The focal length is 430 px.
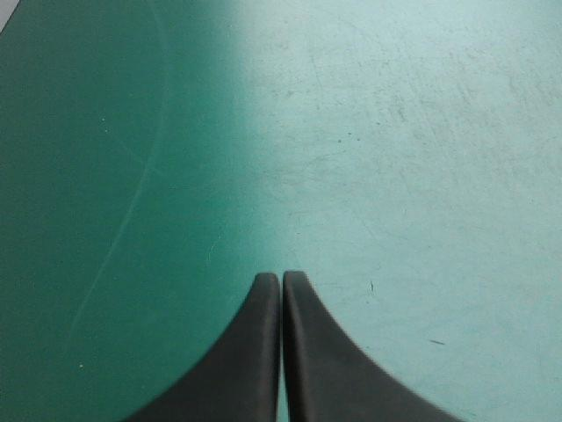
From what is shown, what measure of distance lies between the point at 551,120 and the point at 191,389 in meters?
0.41

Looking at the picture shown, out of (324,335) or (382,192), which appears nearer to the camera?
(324,335)

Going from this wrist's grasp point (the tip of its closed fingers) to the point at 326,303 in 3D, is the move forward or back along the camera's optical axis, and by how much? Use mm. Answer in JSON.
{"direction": "forward", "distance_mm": 155}

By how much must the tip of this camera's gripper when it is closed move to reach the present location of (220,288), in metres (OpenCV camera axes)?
(-0.038, 0.033, 0.160)

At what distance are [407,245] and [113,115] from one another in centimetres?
26.2

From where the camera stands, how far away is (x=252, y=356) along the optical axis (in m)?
0.08

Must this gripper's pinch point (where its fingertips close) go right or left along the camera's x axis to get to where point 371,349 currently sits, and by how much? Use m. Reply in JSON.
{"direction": "right", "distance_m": 0.054}

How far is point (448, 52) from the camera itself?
0.44 m

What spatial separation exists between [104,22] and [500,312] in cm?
44.6

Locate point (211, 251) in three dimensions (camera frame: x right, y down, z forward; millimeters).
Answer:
(-45, 43, 296)

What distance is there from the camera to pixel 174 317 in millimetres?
268

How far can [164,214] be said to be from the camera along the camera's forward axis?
1.027 ft

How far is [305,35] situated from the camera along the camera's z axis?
1.479 ft

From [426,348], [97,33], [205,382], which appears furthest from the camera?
[97,33]

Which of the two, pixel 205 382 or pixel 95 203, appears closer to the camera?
pixel 205 382

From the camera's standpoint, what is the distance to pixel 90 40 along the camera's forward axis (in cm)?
43.8

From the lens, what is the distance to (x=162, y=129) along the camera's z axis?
365 millimetres

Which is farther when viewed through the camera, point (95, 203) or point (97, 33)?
point (97, 33)

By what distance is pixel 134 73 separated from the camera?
40.8cm

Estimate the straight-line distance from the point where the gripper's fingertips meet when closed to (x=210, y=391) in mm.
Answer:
56

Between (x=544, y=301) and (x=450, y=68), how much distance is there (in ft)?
0.78

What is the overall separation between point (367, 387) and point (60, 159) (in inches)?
13.23

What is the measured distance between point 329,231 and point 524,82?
0.26 meters

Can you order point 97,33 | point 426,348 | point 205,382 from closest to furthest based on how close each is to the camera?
point 205,382
point 426,348
point 97,33

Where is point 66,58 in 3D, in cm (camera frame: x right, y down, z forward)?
(-20.1, -12.5, 41.9)

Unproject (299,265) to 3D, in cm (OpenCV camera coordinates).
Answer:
(1.5, 5.2, 29.1)

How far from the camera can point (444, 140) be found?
0.36 meters
